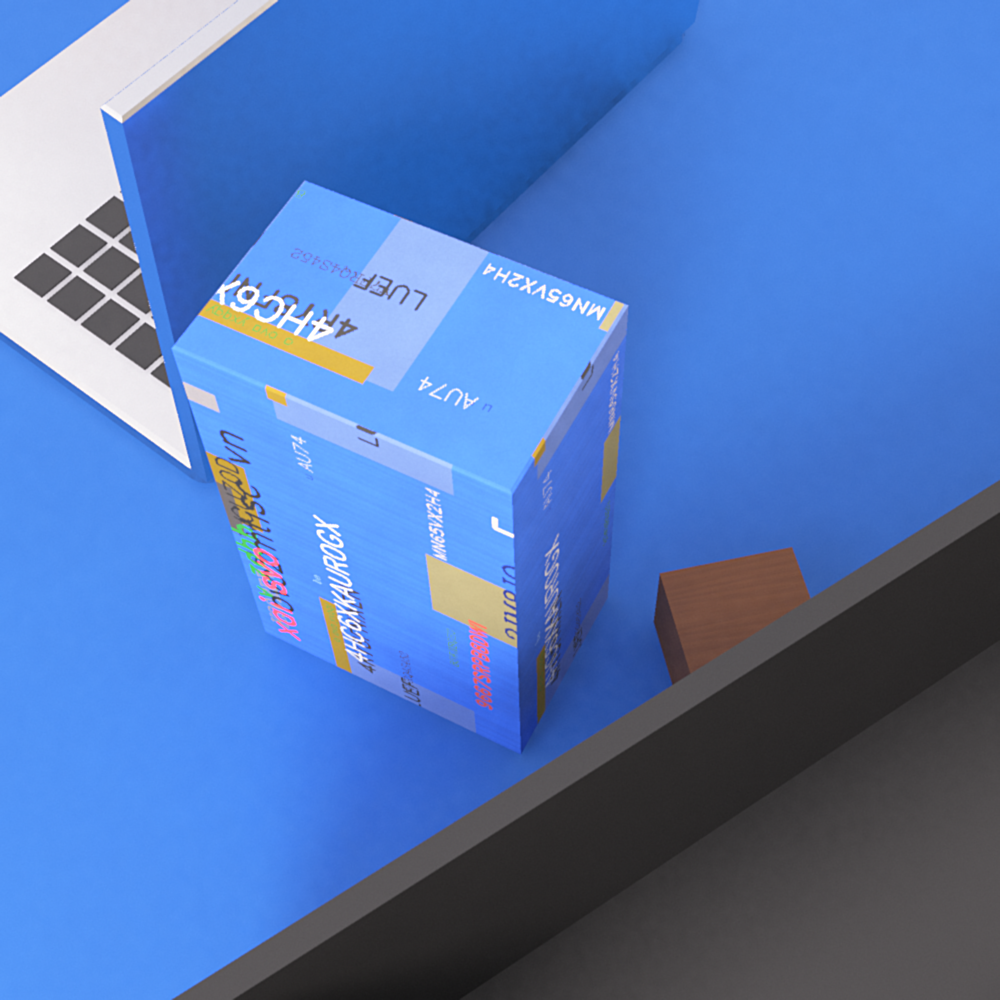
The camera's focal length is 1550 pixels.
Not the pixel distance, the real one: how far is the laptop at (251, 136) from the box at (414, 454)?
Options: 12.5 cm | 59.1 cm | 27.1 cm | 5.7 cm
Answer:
12.5 cm
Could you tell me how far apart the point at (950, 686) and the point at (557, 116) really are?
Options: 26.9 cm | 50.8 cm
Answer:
26.9 cm
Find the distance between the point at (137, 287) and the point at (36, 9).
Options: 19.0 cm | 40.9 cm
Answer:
19.0 cm
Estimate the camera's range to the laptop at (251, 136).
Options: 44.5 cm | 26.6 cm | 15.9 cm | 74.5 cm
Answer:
44.5 cm
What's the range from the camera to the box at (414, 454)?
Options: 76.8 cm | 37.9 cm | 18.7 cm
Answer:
37.9 cm
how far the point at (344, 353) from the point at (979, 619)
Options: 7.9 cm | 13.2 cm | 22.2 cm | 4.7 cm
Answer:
22.2 cm
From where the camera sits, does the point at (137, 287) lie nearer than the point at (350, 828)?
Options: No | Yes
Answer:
No
